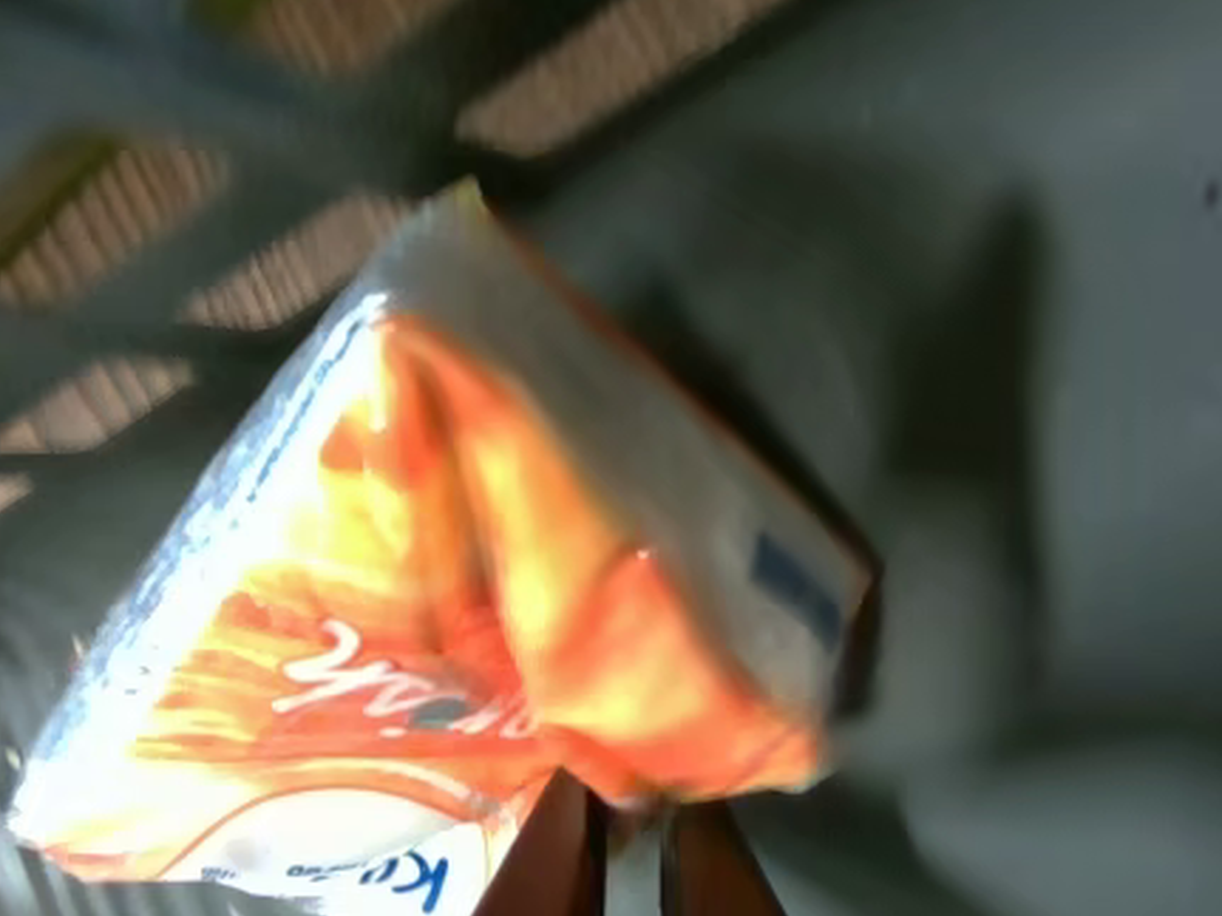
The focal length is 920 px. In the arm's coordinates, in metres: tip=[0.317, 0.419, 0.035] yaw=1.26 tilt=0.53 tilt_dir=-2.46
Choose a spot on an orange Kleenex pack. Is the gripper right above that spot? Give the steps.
Orange Kleenex pack: pixel (494, 582)
Going straight down, the gripper lands at: (677, 757)
Offset right in the picture: about -0.001 m
Offset up in the picture: about 0.030 m
Picture right, in the arm's axes = (cos(yaw), sin(yaw)) = (cos(1.26), sin(1.26)) = (0.306, 0.952)
Picture up, in the arm's axes = (-sin(yaw), cos(yaw)) = (-0.952, 0.306)
Move = offset right * picture right + offset up * picture up = -0.001 * (0.306, 0.952) + 0.030 * (-0.952, 0.306) = (-0.029, 0.008) m
Target = tip + move = (0.317, 0.419) + (-0.029, 0.008) = (0.288, 0.427) m
Length of the move = sqrt((-0.029)^2 + 0.008^2) = 0.030 m
Lined up (within 0.02 m)? 0.030 >= 0.02, so no
